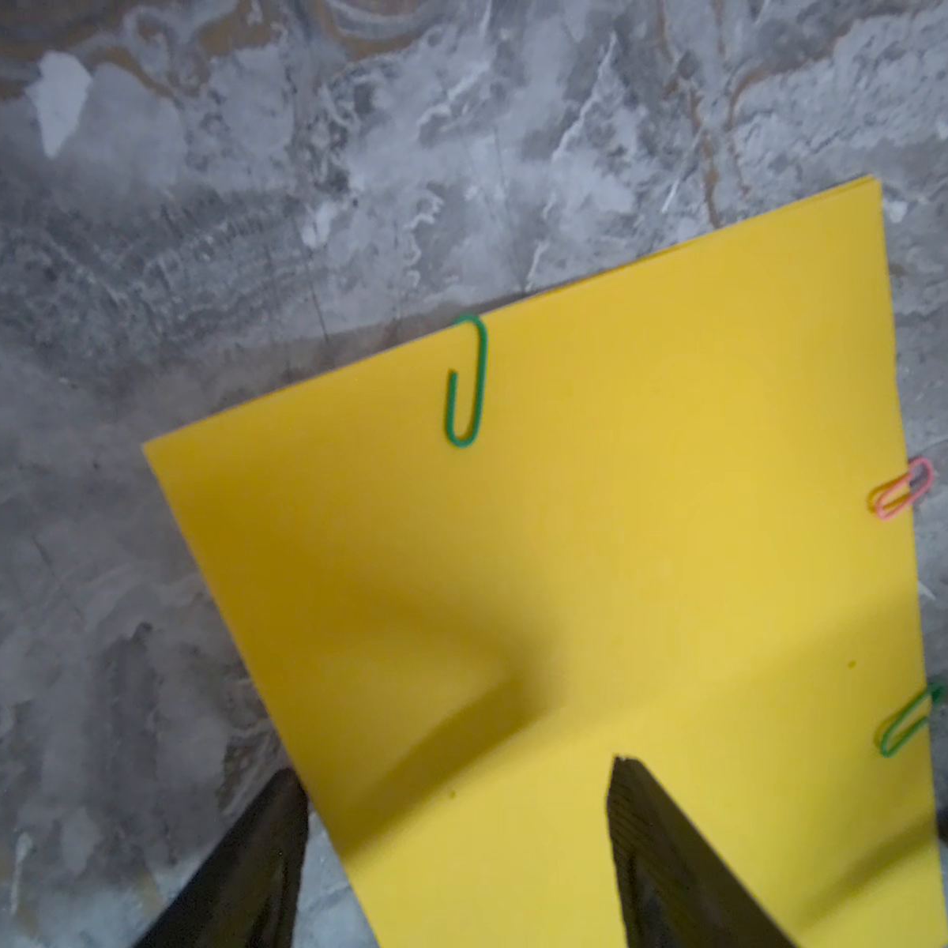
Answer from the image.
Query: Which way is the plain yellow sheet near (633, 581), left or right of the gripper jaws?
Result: It's right for the plain yellow sheet.
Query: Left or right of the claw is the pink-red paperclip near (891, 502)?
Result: From what I can see, right.
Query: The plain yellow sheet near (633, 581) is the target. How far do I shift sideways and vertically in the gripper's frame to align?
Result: Aligning the claw with the plain yellow sheet near (633, 581) in the end effector's frame takes 36 mm right and 22 mm up.
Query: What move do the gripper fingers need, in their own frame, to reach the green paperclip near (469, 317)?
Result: About 2 mm right, 70 mm up and 33 mm forward.
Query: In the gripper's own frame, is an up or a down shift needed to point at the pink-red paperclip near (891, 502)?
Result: In the gripper's own frame, pointing straight at the pink-red paperclip near (891, 502) requires the gripper to move up.
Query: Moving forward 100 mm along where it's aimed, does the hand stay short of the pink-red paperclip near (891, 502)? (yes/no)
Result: No.
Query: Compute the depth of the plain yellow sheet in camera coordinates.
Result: That's 110 mm.
